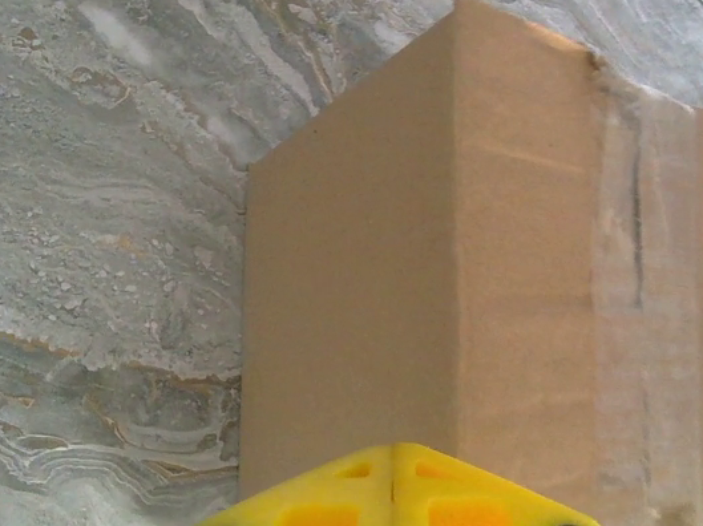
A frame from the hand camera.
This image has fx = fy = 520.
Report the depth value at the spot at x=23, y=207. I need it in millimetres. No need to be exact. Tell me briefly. Maybe 214 mm.
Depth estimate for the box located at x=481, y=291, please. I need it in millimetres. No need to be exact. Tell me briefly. It's about 122 mm away.
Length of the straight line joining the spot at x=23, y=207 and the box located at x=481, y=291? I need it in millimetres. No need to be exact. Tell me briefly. That's roughly 188 mm.
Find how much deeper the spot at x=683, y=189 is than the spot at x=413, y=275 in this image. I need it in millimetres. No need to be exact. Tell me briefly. The gap is 21 mm.
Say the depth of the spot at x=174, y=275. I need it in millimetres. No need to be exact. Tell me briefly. That's 241 mm.
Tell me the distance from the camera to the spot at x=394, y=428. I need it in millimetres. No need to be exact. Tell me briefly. It's about 139 mm away.
